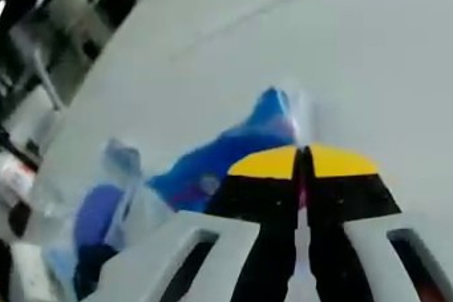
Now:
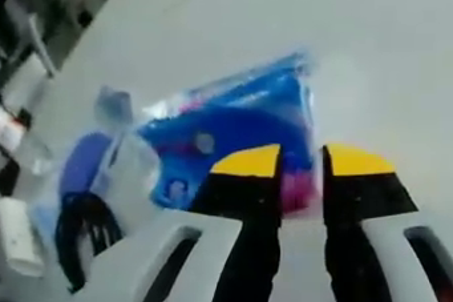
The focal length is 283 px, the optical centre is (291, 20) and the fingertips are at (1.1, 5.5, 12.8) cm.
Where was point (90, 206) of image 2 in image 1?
[106, 255]
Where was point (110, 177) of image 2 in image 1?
[124, 230]
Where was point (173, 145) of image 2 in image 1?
[181, 193]
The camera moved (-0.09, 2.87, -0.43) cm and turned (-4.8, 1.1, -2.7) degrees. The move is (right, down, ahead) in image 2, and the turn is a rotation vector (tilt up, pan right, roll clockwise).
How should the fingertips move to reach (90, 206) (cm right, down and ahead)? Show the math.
Same point in image 1: (106, 255)
Lens distortion: too large to triangulate
Depth ≈ 15.2 cm
Right of the camera ≈ -16.9 cm
Down from the camera ≈ 15.7 cm
From the fingertips = (right, down, depth) - fingertips = (-16.9, 15.7, 15.2) - (1.1, 5.5, 12.8) = (-18.0, 10.2, 2.4) cm
Between the fingers? no
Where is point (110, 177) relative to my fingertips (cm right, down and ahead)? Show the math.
Same point in image 1: (124, 230)
Lens distortion: too large to triangulate
Depth ≈ 19.1 cm
Right of the camera ≈ -16.7 cm
Down from the camera ≈ 14.5 cm
From the fingertips = (right, down, depth) - fingertips = (-16.7, 14.5, 19.1) - (1.1, 5.5, 12.8) = (-17.8, 9.0, 6.3) cm
Between the fingers? no
